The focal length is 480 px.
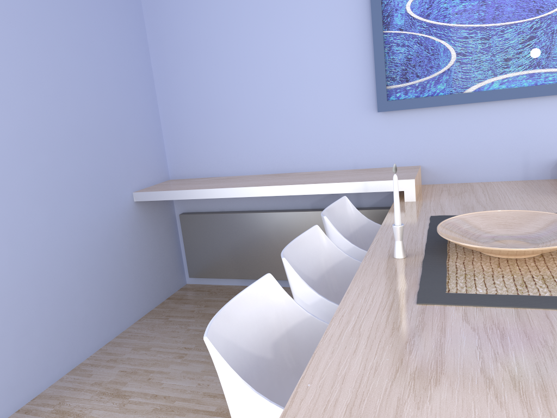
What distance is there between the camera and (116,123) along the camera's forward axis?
122 inches

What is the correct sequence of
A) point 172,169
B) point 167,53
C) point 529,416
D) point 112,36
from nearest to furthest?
1. point 529,416
2. point 112,36
3. point 167,53
4. point 172,169

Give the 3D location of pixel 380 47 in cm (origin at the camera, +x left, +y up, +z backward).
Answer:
(-60, 95, -285)

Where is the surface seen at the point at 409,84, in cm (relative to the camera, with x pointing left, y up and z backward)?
(-77, 73, -284)

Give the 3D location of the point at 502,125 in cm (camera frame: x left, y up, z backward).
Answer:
(-130, 48, -279)

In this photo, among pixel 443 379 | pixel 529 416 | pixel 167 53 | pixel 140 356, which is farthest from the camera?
pixel 167 53

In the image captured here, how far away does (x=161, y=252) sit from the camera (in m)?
3.52

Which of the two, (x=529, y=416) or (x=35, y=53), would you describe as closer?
(x=529, y=416)

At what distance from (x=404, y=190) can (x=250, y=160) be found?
3.92 ft

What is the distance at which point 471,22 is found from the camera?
266cm

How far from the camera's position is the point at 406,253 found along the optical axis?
1.81 metres

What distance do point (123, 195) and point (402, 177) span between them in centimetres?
176

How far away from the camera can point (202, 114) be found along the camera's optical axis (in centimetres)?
342

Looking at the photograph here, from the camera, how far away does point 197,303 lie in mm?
3417

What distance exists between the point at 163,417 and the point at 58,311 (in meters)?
0.89

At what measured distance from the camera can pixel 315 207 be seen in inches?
130

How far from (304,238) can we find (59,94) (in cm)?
165

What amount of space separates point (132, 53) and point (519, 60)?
240cm

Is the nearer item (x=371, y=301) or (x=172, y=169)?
(x=371, y=301)

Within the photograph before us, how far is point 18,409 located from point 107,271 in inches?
35.0

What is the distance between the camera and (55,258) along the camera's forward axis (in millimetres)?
2603

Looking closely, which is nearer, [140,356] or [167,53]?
[140,356]

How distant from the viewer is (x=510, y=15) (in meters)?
2.59
